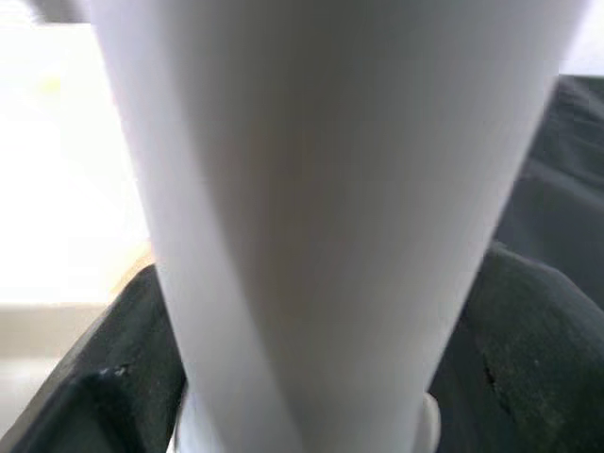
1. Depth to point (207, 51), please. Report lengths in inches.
Around 1.8 inches.
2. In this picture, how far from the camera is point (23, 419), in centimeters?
That's 5.2 centimeters.
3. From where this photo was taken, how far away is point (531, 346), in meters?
Roughly 0.064 meters.
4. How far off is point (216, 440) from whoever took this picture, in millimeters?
It's roughly 68 millimeters from the lens.
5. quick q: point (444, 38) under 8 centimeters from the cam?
yes
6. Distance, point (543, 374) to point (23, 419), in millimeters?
Approximately 77 millimeters.
